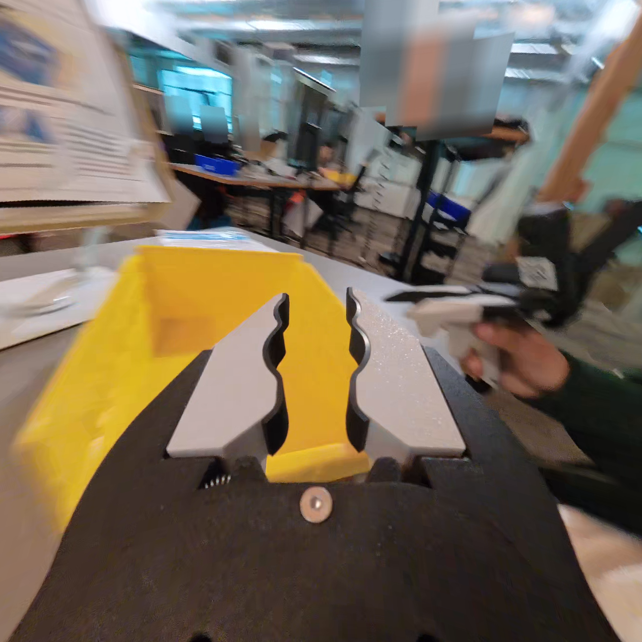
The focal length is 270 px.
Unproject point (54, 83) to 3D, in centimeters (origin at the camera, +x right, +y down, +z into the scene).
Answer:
(-27.4, -24.4, 27.7)

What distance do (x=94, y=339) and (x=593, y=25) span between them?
551.9 centimetres

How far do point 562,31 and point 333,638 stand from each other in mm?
5691

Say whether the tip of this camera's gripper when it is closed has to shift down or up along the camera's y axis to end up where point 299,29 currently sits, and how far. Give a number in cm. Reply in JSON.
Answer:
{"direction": "up", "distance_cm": 498.2}

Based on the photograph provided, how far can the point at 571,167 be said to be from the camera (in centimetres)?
206.9

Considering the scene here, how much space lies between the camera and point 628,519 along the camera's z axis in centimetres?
25.0

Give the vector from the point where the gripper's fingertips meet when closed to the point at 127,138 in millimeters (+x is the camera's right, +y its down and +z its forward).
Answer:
(-241, -213, 183)

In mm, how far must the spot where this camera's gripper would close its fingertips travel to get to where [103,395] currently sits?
169

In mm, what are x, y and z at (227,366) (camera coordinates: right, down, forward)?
(-30, 15, 86)

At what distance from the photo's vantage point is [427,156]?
4.850 ft

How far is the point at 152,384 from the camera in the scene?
0.928ft

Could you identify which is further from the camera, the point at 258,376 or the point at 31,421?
the point at 31,421

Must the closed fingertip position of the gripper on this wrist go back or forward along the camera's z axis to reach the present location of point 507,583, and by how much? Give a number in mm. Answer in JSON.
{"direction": "back", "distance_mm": 111}

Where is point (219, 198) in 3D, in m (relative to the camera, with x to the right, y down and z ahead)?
(-0.976, -1.182, 2.591)

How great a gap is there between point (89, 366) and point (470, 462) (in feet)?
0.70

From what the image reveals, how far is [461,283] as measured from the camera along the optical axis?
327.6 cm

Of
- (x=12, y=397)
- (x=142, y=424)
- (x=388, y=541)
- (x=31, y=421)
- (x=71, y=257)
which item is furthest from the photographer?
(x=71, y=257)

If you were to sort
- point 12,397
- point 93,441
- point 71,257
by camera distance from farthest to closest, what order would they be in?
point 71,257, point 12,397, point 93,441

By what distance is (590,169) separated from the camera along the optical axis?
167.01 inches

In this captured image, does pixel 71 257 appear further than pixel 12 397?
Yes

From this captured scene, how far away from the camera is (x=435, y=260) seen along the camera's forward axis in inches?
149.42

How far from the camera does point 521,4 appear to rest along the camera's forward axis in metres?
3.16

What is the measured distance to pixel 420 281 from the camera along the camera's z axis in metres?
2.90

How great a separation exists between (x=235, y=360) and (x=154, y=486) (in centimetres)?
3.9

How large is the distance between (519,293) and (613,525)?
0.24 metres

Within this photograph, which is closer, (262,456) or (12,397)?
(262,456)

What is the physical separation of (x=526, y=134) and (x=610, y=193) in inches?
185.38
